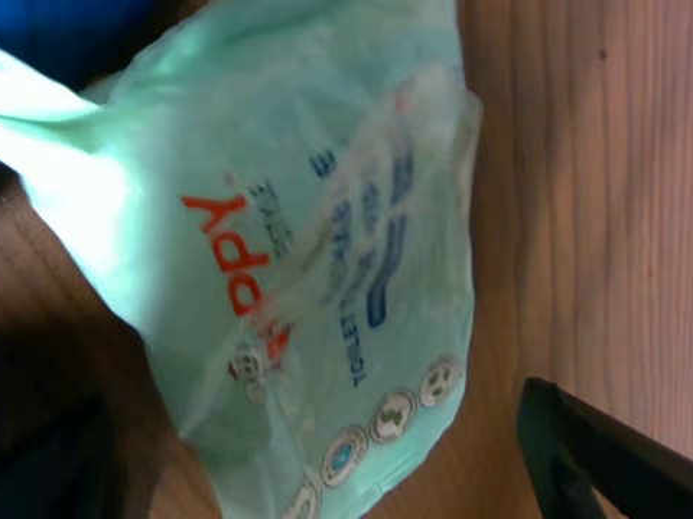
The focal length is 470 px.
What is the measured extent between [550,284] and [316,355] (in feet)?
0.371

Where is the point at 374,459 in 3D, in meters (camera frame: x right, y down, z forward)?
(0.006, 0.047, 0.112)

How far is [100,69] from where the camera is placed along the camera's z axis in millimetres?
64

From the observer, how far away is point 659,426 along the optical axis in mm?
262

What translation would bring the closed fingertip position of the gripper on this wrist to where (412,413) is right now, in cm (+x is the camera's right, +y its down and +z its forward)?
(2.6, 0.3, 2.1)

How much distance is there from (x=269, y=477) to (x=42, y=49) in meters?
0.077

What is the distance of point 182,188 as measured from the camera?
53mm

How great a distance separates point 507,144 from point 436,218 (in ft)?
0.190

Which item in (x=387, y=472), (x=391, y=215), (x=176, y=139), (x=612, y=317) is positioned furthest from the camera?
(x=612, y=317)

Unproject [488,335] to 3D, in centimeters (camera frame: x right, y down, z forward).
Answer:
(4.5, 2.4, 15.6)

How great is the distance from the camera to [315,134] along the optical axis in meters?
0.063

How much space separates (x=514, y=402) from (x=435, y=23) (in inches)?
2.69

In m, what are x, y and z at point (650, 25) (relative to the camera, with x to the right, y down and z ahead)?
(0.093, -0.072, 0.153)

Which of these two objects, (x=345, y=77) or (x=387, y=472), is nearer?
(x=345, y=77)

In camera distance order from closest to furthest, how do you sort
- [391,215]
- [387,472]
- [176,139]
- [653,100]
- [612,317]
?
1. [176,139]
2. [391,215]
3. [387,472]
4. [653,100]
5. [612,317]

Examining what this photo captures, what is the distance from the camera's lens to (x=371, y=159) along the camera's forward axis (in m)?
0.071

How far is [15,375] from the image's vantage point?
0.080 metres

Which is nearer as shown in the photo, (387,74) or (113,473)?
(387,74)

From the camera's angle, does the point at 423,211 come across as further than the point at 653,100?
No

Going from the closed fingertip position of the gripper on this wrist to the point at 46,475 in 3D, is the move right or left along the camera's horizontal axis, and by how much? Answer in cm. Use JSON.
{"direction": "left", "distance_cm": 3.3}

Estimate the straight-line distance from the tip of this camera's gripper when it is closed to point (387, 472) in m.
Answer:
0.037

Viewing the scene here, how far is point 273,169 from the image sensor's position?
6.0 centimetres

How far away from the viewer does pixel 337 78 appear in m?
0.065

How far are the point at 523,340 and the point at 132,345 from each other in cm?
13.0

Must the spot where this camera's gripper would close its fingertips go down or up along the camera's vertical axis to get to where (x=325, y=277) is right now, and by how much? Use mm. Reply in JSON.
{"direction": "up", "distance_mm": 32}

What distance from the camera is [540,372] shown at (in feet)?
0.595

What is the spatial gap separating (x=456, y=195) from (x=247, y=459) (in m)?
0.062
